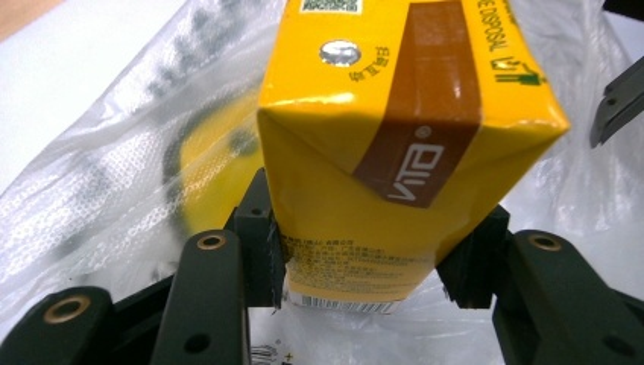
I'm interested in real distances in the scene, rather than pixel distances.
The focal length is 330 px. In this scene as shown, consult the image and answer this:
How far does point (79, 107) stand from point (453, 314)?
21.2 cm

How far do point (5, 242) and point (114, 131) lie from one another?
6.5 centimetres

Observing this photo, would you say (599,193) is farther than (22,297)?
Yes

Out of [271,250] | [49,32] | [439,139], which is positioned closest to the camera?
[439,139]

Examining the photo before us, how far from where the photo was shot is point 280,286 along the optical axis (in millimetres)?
84

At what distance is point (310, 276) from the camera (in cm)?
9.4

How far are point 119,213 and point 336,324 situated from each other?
0.105 metres

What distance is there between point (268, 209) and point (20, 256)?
0.126 meters

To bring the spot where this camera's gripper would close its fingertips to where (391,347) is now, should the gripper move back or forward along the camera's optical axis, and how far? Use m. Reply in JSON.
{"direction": "forward", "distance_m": 0.021}

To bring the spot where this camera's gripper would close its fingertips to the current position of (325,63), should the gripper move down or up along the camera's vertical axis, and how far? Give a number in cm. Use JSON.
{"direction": "up", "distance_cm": 2.0}

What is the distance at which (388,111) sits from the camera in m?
0.045

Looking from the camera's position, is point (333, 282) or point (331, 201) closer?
point (331, 201)

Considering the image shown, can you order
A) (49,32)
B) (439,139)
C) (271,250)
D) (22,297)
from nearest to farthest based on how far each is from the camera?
(439,139), (271,250), (22,297), (49,32)

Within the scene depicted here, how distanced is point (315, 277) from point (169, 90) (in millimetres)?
144

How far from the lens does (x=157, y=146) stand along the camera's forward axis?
166mm

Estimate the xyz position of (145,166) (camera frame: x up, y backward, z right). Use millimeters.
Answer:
(8, -159, -86)

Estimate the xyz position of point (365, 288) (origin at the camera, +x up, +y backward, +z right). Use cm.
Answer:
(-3.2, -9.9, 1.3)

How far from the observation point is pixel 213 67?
19.3 centimetres

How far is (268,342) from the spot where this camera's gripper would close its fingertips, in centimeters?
7.0

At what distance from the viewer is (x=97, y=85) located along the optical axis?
0.182m

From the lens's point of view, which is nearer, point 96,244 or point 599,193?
point 96,244

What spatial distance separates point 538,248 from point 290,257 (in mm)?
57

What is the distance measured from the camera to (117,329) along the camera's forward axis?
0.201ft

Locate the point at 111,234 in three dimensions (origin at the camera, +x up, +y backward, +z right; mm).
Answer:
(-22, -137, -88)

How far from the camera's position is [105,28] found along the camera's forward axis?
0.676ft

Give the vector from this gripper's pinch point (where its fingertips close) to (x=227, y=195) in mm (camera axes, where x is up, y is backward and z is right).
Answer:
(-4, -42, -54)

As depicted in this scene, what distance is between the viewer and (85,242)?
0.134m
